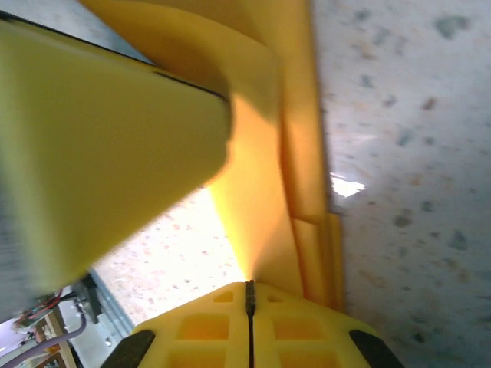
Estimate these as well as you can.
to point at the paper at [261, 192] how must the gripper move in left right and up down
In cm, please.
0.3 centimeters to the right and 3.4 centimeters up.

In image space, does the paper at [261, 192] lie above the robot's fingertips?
Yes.

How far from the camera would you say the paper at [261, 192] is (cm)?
8.3 centimeters.

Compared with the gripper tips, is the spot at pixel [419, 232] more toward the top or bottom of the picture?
Top.

